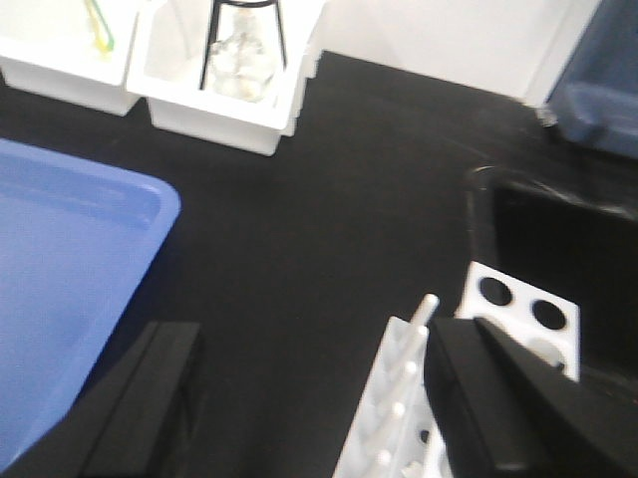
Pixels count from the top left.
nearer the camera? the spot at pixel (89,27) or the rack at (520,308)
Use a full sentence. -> Of the spot at pixel (89,27) and the rack at (520,308), the lower depth value goes to the rack at (520,308).
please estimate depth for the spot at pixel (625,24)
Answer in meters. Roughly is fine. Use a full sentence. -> The camera sees the spot at pixel (625,24) at a depth of 0.57 m.
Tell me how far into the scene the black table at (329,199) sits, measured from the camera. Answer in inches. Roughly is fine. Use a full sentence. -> The black table at (329,199) lies at roughly 19 in from the camera.
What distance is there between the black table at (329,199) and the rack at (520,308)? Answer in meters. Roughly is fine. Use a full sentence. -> The estimated distance from the rack at (520,308) to the black table at (329,199) is 0.22 m.
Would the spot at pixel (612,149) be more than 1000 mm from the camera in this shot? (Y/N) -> N
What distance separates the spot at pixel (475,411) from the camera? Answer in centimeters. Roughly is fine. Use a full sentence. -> The spot at pixel (475,411) is at a depth of 9 cm.
